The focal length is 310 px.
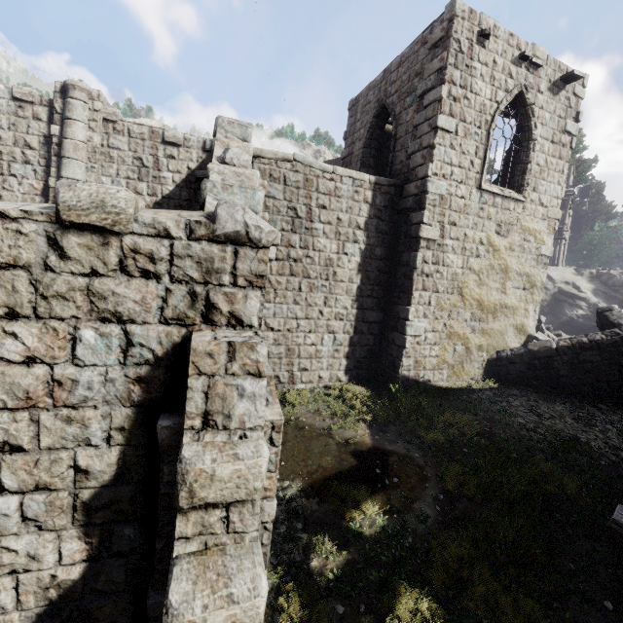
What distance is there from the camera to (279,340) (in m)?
9.34

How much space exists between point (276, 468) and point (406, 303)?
6.98m

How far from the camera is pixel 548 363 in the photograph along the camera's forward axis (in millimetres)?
10266

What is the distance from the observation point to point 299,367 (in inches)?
382

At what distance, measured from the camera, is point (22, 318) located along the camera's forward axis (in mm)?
3078

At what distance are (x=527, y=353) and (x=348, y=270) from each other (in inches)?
261

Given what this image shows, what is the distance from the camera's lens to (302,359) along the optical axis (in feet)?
31.9

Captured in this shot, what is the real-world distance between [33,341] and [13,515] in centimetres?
192

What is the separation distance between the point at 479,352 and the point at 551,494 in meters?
5.01

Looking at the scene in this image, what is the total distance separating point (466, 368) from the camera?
34.9 feet

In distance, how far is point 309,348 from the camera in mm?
9734

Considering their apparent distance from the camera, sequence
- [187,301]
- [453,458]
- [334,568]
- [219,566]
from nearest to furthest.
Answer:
1. [219,566]
2. [187,301]
3. [334,568]
4. [453,458]

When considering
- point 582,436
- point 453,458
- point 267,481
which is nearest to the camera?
point 267,481

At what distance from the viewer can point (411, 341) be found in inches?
376

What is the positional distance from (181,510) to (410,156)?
34.4ft

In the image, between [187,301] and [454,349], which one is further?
[454,349]

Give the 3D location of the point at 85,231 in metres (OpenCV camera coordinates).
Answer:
(-2.26, -0.80, 3.11)

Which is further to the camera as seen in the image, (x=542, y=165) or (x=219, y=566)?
(x=542, y=165)

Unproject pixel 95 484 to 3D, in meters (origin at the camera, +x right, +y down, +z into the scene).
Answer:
(-2.42, 1.94, 3.50)

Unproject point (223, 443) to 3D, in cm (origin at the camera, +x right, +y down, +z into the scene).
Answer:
(-85, 128, 302)

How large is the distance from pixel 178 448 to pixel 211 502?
78cm

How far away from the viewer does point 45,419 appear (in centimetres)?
326

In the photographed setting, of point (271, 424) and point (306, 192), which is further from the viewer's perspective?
point (306, 192)
